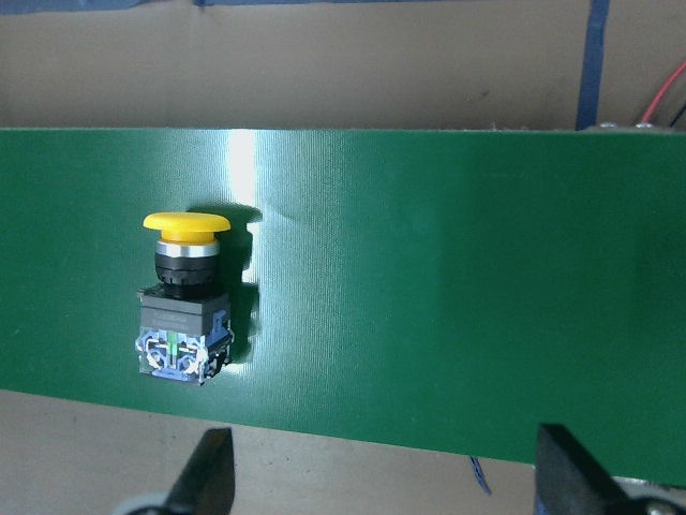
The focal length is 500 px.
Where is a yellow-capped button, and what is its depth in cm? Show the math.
Position in the image: (182, 227)
Edge pixels: (186, 212), (186, 244)
Size in pixels = 244 - 212 = 32 px
Actual size: about 1.5 cm
Distance = focal length * actual size / size in pixels = 500 * 1.5 / 32 = 23.4 cm
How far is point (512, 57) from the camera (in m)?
0.28
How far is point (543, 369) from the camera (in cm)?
22.3
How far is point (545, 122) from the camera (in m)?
0.28
